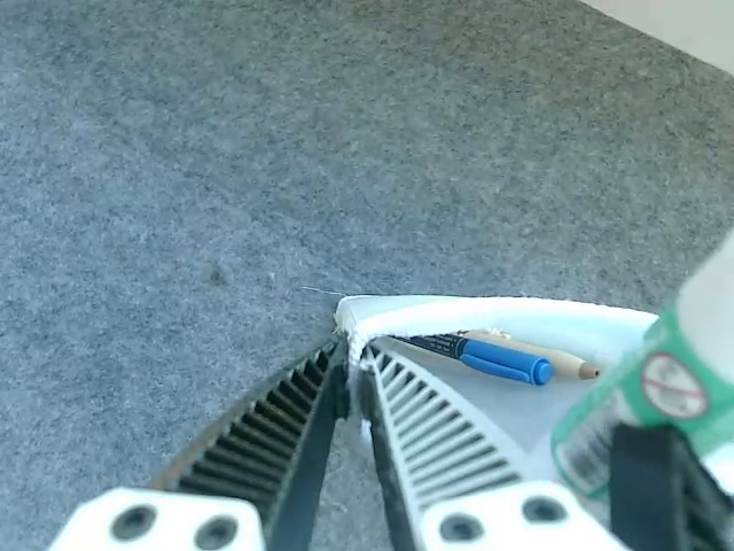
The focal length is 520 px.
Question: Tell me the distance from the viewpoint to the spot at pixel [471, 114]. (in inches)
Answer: About 14.3 in

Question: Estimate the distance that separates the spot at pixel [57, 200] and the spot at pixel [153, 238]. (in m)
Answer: About 0.065 m

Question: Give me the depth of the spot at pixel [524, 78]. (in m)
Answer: About 0.376 m

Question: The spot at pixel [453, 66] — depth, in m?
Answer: About 0.374 m

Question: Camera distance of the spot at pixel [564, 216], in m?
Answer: About 0.342 m

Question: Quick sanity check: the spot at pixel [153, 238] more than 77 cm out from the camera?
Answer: No

